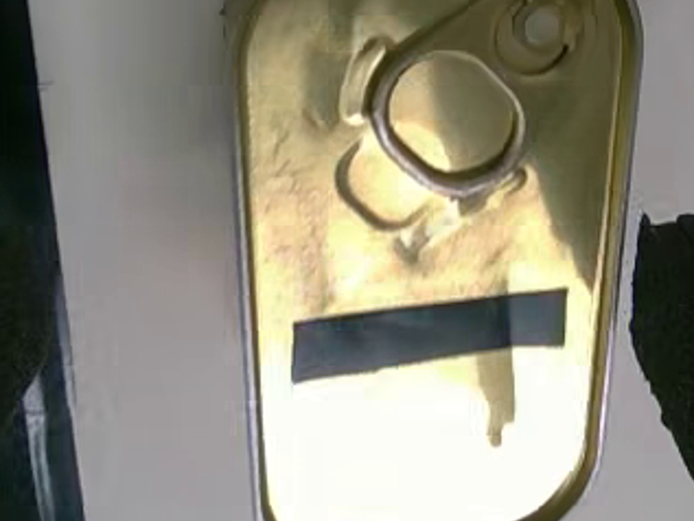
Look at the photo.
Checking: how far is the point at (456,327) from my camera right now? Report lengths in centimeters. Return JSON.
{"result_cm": 12.8}
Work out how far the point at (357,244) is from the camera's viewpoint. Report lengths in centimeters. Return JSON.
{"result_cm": 12.0}
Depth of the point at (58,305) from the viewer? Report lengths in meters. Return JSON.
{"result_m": 0.169}
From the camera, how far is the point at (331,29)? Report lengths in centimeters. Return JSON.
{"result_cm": 10.8}
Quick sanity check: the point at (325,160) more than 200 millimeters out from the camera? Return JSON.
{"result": false}
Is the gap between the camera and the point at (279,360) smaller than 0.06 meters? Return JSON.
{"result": false}
